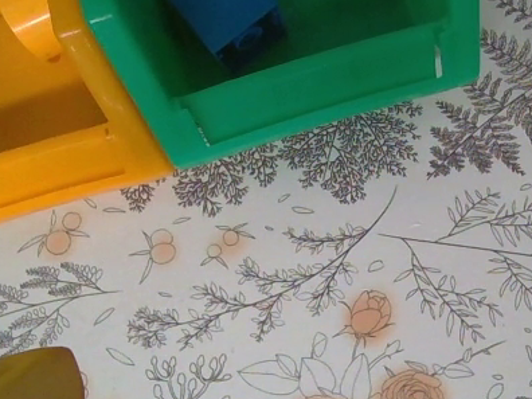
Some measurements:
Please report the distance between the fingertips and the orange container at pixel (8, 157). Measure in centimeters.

15.6

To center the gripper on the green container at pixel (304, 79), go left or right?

left

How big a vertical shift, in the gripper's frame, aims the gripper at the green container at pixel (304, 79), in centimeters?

up 2.2

